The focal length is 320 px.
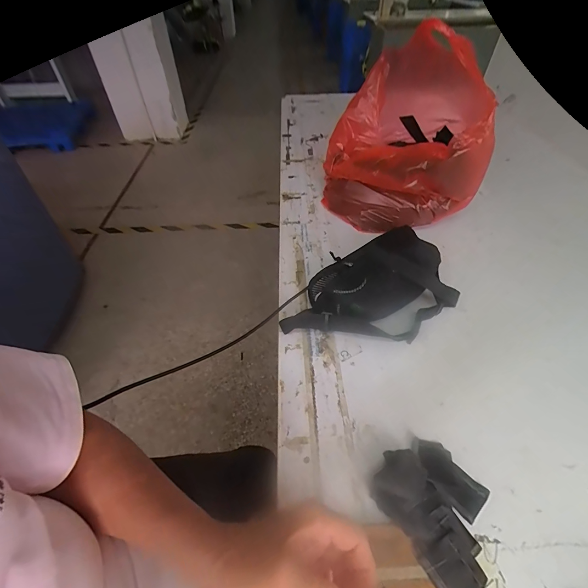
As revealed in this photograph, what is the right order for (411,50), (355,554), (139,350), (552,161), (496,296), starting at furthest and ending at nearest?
(139,350), (552,161), (411,50), (496,296), (355,554)

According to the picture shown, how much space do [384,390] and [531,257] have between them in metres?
0.472

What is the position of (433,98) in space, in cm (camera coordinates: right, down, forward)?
(34.1, -47.8, 77.1)

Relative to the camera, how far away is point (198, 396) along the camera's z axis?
4.260 ft

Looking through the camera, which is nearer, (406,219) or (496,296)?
(496,296)

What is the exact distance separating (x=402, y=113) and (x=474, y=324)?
592 mm

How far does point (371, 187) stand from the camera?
0.692 m

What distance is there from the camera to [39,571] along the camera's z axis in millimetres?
183

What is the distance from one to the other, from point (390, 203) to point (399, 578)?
62.7 cm

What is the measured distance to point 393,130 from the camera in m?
0.851

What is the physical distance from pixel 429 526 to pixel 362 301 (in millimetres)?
299

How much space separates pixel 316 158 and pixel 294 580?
101.2 cm

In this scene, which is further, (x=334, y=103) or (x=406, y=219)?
(x=334, y=103)

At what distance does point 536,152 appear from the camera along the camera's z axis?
3.929ft

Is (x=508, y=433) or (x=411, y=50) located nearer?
(x=508, y=433)

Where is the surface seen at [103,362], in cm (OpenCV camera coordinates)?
(-92.3, 33.2, 153.3)

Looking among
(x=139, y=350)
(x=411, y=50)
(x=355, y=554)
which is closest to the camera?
(x=355, y=554)

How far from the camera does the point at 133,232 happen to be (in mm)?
2377

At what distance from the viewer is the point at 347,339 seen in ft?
1.709

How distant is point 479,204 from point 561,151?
656mm

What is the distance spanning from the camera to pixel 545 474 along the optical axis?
0.386 meters

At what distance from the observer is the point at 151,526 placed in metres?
0.234

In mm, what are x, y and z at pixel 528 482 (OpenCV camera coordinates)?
(282, 227, 380)
